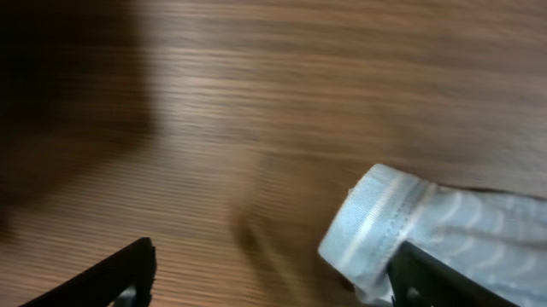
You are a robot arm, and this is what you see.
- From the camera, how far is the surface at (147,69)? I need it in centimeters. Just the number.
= 13.5
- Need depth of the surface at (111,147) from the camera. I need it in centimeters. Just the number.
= 14.2
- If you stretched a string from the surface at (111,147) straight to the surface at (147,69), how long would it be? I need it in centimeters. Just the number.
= 4.4
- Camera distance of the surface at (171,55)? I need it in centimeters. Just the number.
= 13.4
